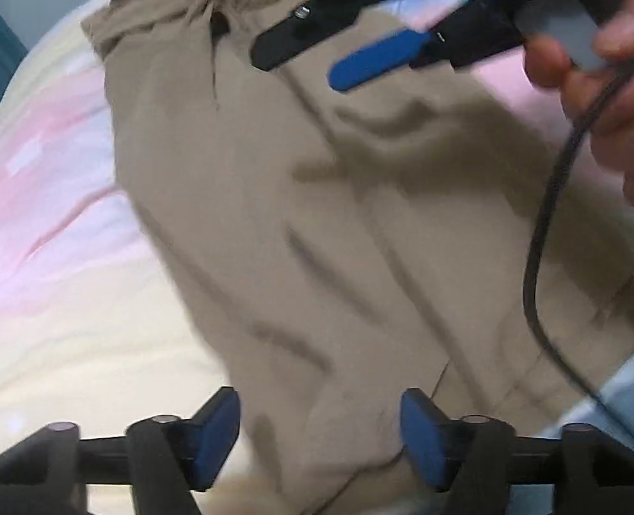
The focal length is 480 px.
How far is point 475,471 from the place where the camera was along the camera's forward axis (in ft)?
0.256

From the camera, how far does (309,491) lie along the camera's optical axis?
19.3cm

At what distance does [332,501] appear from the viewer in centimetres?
19.1

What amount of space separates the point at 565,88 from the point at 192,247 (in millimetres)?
217

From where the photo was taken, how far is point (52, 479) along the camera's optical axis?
0.232 feet

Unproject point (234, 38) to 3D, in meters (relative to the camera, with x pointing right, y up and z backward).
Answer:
(-0.072, 0.195, -0.389)

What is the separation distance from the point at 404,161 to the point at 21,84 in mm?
460

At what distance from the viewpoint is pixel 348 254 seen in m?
0.260

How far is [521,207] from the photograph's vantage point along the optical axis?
0.252m

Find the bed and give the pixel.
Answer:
[48, 248]

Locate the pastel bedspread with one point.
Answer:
[61,286]

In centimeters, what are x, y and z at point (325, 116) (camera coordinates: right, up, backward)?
(0.6, 9.3, -30.8)

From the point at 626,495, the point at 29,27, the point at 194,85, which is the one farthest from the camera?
the point at 29,27

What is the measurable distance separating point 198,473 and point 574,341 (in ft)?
0.617

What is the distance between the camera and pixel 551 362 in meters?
0.204

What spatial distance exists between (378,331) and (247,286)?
0.076 m

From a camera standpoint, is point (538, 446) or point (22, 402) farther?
point (22, 402)

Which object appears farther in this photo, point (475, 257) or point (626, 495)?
point (475, 257)

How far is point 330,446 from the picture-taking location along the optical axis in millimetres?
202
